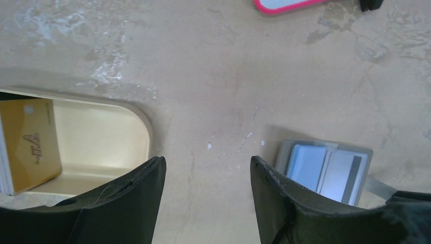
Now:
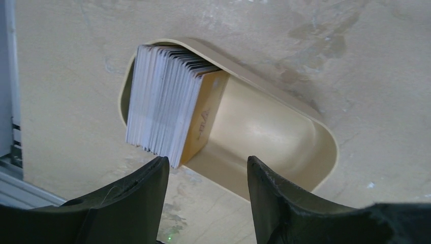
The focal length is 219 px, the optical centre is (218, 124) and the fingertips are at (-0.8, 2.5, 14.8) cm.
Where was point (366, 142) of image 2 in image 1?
[184, 114]
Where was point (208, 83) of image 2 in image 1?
[11, 110]
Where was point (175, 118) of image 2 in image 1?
out of view
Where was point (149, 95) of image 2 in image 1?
out of view
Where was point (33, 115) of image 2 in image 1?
out of view
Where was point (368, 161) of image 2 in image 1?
[194, 128]
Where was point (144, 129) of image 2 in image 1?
out of view
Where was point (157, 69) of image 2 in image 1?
out of view
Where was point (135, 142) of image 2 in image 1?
out of view
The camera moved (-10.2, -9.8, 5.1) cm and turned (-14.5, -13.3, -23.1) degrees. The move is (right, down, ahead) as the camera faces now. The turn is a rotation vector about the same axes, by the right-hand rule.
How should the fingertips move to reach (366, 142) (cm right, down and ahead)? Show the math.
Same point in image 1: (184, 114)
Lens distortion: small
Without the rotation = (184, 114) rotated by (14.5, 13.3, 23.1) degrees = (252, 55)
Shift in x = 252 - 366 = -114 px
Pixels from centre = 252 - 218 = 34 px
Depth = (focal length × move right - pixels from centre × move ahead) / shift = (219 × (-10.2) - 34 × 5.1) / (-114) = (-2233.8 - 173.4) / (-114) = -2407.2 / (-114) = 21.1 cm
Right of the camera ≈ 14.4 cm
Down from the camera ≈ 1.8 cm
From the fingertips = (right, down, depth) - fingertips = (14.4, 1.8, 21.1) - (-0.8, 2.5, 14.8) = (15.2, -0.7, 6.3) cm
Between the fingers? no
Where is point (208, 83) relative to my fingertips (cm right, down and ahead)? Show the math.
Same point in image 1: (11, 110)
Lens distortion: small
Without the rotation = (11, 110) rotated by (14.5, 13.3, 23.1) degrees = (107, -6)
Shift in x = 107 - 208 = -101 px
Pixels from centre = 107 - 218 = -111 px
Depth = (focal length × move right - pixels from centre × move ahead) / shift = (219 × (-10.2) - (-111) × 5.1) / (-101) = (-2233.8 - (-566.1)) / (-101) = -1667.7 / (-101) = 16.5 cm
Right of the camera = (x - centre x) × depth / focal length = (208 - 218) × 16.5 / 219 = -0.8 cm
Down from the camera = (y - centre y) × depth / focal length = (83 - 124) × 16.5 / 219 = -3.1 cm
From the fingertips = (right, down, depth) - fingertips = (-0.8, -3.1, 16.5) - (-0.8, 2.5, 14.8) = (0.0, -5.6, 1.7) cm
Between the fingers? no
